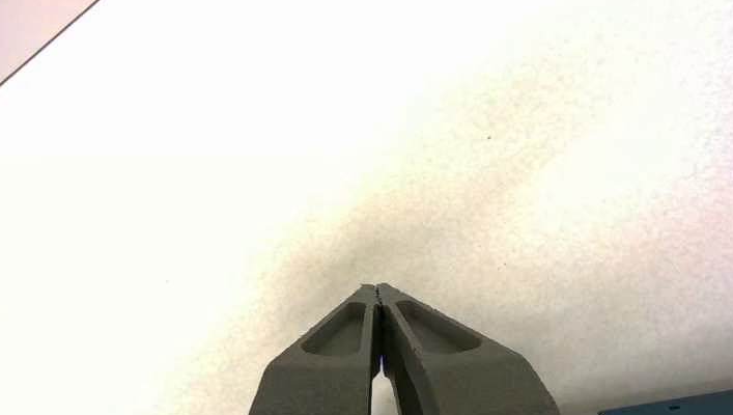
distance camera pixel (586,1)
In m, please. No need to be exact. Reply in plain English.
The z-distance from the camera to pixel (586,1) is 0.22 m.
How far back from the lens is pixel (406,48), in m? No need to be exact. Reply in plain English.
Pixel (406,48) appears at a camera distance of 0.23 m.
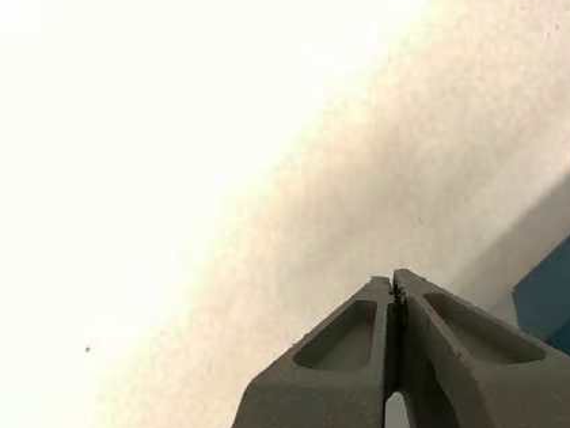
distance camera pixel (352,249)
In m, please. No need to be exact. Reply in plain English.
The z-distance from the camera to pixel (352,249) is 0.22 m.
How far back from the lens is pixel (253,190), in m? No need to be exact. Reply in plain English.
Pixel (253,190) appears at a camera distance of 0.23 m.
